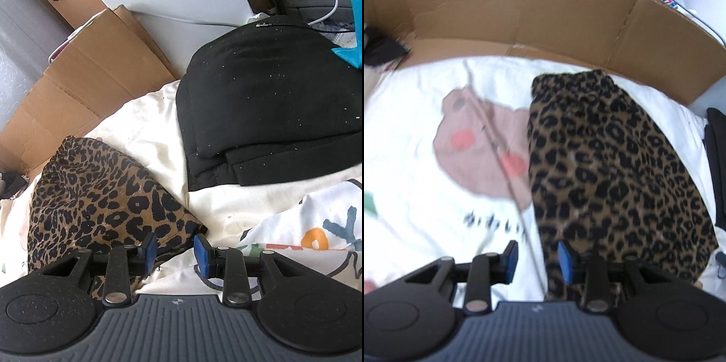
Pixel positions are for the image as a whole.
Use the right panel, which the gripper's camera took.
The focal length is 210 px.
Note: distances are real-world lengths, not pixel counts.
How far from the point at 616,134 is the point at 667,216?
0.147 meters

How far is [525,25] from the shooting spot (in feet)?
1.270

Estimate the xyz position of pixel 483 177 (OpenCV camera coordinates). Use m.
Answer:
(-0.083, -0.005, 0.267)

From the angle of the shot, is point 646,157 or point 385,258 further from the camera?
point 646,157

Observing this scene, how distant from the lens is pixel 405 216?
224 mm

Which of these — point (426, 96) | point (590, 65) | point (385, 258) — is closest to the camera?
point (385, 258)

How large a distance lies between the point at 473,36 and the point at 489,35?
0.132 ft

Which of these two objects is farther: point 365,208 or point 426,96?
point 426,96

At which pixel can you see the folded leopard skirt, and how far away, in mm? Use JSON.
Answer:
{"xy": [609, 173], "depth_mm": 275}

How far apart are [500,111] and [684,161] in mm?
359

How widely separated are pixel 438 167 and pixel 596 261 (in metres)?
0.247

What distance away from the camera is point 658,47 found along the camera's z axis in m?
0.324

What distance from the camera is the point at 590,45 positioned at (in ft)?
1.299

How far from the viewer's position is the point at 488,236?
9.56 inches

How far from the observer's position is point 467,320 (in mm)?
47

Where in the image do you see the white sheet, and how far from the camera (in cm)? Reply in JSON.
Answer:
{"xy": [400, 139], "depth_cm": 25.2}

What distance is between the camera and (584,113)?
300 millimetres

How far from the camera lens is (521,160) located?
0.284 metres

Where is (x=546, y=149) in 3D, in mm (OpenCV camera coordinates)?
(3, -41, 268)
